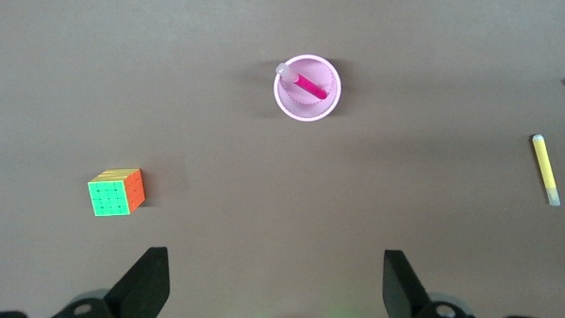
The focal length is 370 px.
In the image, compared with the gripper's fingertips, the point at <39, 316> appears lower.
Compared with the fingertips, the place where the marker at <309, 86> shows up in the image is higher.
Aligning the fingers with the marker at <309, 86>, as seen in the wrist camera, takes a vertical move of 98 millimeters up.
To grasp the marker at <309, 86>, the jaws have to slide right.
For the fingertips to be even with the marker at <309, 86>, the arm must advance 378 millimeters.
